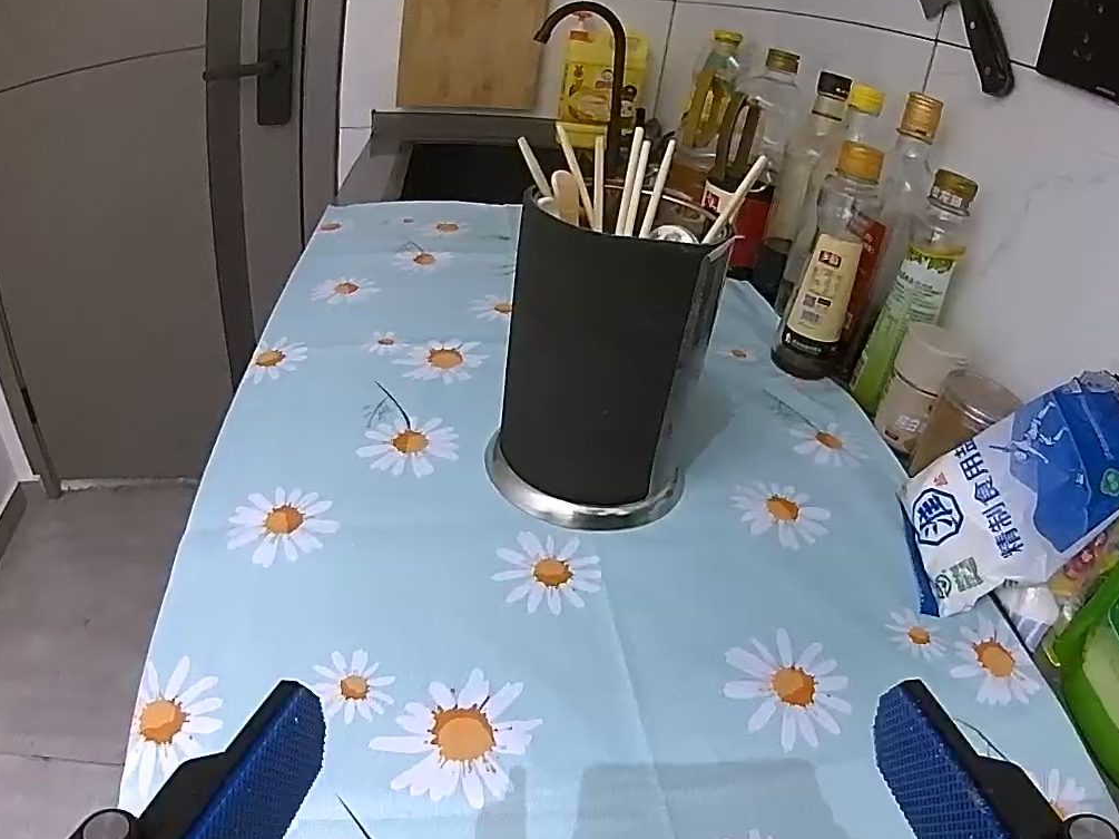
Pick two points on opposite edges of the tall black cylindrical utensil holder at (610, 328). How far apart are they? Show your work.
Physical size ~ 9.6 cm
Edge pixels: (508, 353), (693, 386)
Apparent size = sqrt((693 - 508)**2 + (386 - 353)**2) = 188 px
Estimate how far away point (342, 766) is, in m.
0.247
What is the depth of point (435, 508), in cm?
37.1
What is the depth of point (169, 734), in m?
0.237
